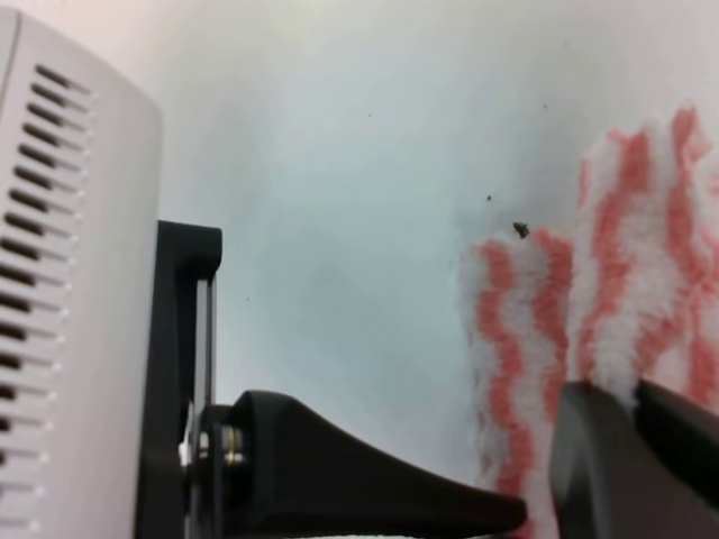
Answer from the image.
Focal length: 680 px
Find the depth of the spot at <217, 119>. 21.8 centimeters.
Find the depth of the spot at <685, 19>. 15.2 centimeters.
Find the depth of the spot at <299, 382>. 19.5 centimeters.
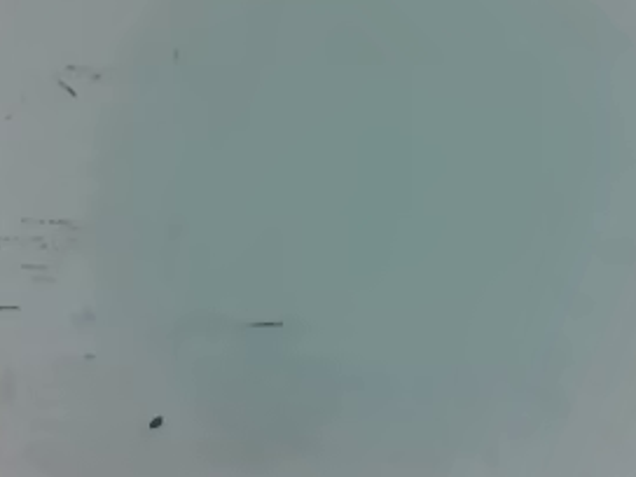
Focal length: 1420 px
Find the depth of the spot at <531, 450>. 30.5 centimeters.
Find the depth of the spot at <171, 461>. 30.8 centimeters.
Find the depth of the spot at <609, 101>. 39.7 centimeters.
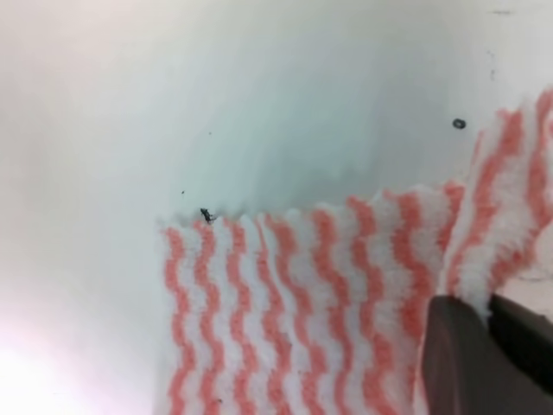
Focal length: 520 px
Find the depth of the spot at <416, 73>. 16.0 centimeters.
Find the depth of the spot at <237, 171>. 18.6 centimeters.
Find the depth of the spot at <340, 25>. 16.8 centimeters.
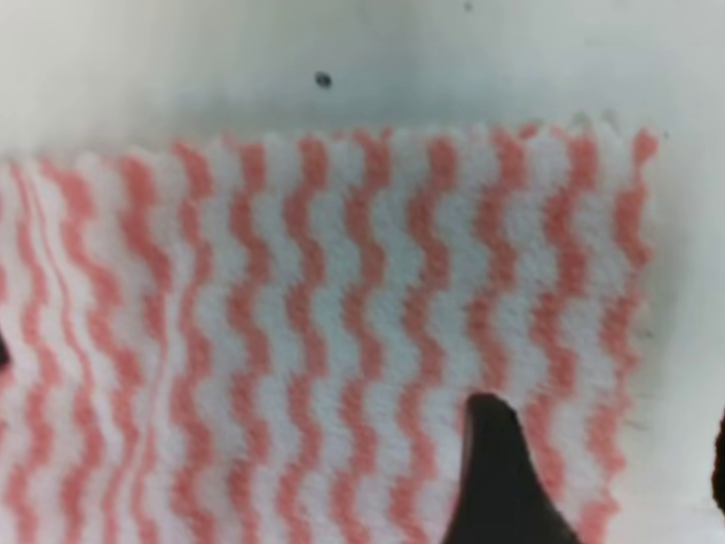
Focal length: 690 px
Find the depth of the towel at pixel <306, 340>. 14.4 centimeters.
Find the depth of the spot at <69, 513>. 16.0 centimeters.
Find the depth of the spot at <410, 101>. 14.1 centimeters.
